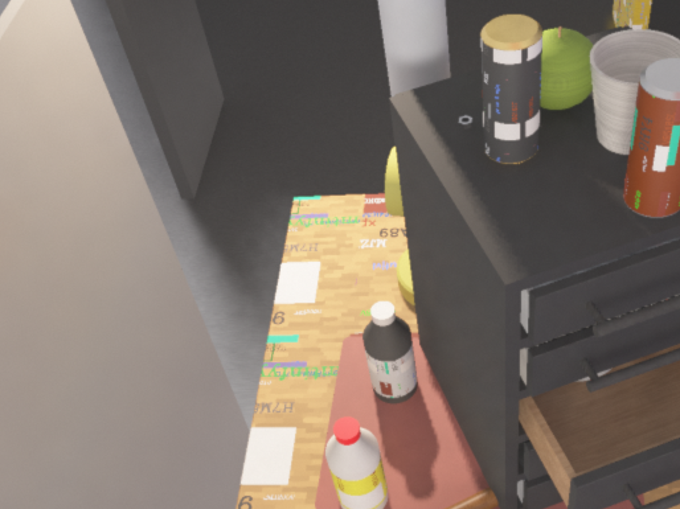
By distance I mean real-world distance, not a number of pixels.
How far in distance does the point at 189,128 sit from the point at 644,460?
2224 millimetres

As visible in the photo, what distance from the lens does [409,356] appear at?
3.656 ft

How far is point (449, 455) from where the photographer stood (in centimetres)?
110.1

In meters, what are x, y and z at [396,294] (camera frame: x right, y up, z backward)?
(0.086, -0.061, -1.307)

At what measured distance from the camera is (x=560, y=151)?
827mm

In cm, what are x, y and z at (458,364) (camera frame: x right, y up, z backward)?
(14.1, -13.1, -101.0)

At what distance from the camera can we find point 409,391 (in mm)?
1161

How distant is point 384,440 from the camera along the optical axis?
113.1 centimetres

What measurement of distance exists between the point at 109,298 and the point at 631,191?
87.7 cm

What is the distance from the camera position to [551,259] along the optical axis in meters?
0.73

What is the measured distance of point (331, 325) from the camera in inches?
50.49

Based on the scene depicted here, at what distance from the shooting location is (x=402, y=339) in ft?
3.58

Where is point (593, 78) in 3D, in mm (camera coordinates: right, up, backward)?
(231, 160, -778)

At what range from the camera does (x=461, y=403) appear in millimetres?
1071
